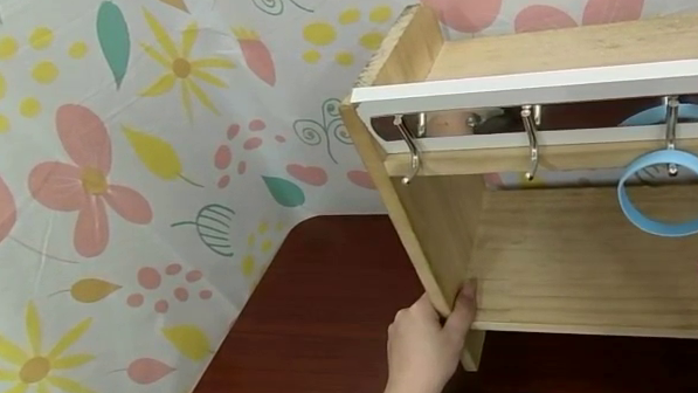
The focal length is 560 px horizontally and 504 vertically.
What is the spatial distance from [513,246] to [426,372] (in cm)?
17.5

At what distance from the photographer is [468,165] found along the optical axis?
356 millimetres

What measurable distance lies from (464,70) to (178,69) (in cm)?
37.1

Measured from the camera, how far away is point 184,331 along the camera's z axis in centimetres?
69.4

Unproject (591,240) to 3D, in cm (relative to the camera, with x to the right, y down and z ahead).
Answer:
(24.3, 5.0, 52.4)

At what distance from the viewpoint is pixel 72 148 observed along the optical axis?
23.06 inches

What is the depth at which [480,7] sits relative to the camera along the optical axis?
49.7 cm

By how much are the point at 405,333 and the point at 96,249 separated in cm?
30.8

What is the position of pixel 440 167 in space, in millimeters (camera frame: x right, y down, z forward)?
(61, -22, 369)

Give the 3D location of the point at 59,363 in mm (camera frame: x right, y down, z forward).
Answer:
(-241, 159, 540)

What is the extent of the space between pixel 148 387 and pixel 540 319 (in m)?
0.418

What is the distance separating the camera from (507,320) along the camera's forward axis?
1.601 feet

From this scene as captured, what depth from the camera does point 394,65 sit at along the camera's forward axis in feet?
1.330

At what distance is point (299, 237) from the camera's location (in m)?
0.940

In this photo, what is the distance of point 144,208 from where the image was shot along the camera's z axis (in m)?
0.655

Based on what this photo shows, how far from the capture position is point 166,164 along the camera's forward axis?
688mm
